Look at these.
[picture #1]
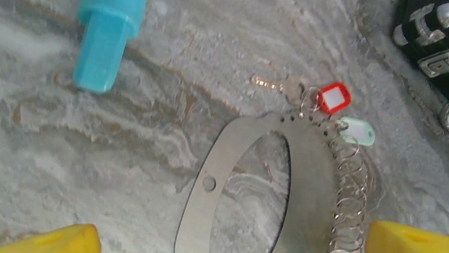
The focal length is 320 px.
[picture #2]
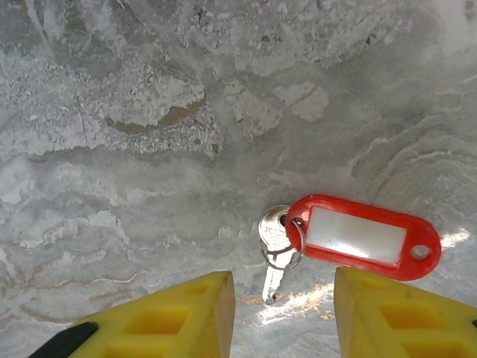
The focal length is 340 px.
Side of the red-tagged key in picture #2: right.
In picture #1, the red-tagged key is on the right.
